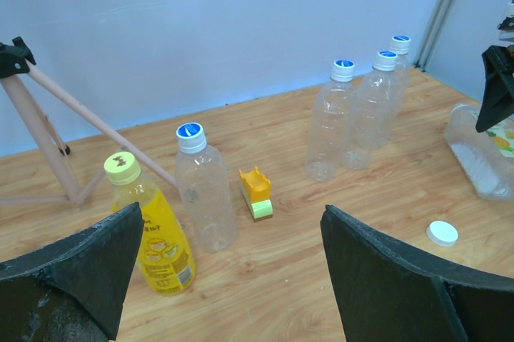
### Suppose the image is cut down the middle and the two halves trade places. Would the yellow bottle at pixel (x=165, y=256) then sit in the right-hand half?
yes

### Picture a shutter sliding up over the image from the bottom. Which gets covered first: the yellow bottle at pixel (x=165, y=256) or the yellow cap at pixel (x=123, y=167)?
the yellow bottle

